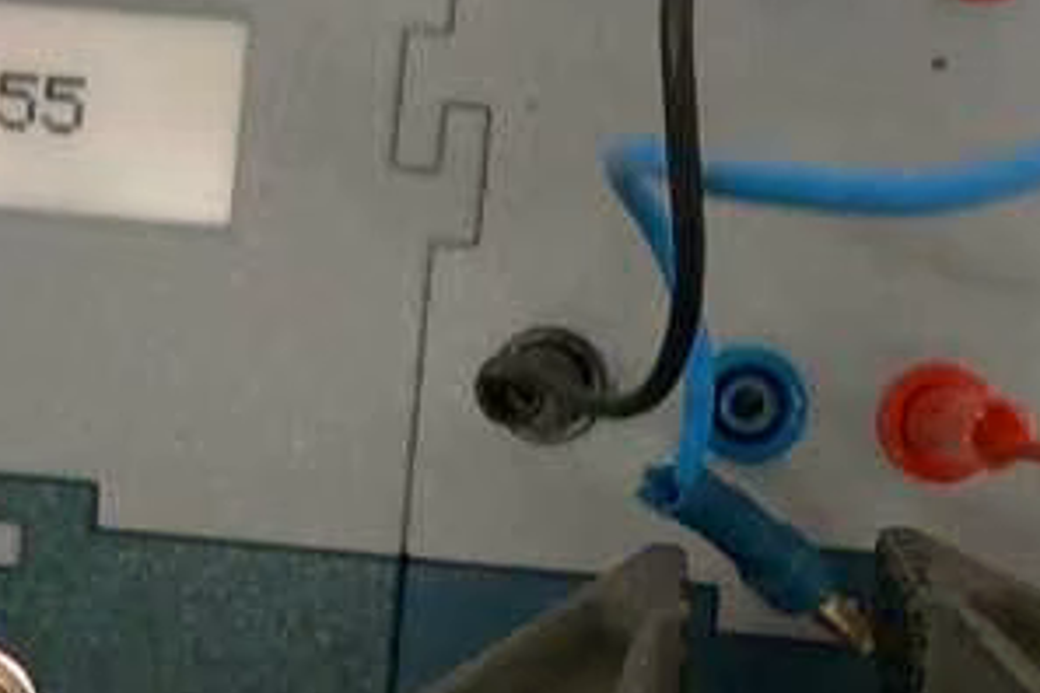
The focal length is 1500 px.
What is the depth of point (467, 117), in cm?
17.8
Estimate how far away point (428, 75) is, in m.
0.178
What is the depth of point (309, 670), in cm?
17.6
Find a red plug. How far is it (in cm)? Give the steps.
Pixel: (950, 425)
Endpoints: (910, 473), (982, 383)
Apparent span = √((982 − 910)² + (473 − 383)²) = 115 px
Actual span ≈ 1.3 cm
Depth = focal length × actual span / apparent span = 1500 × 1.3 / 115 = 17.0 cm
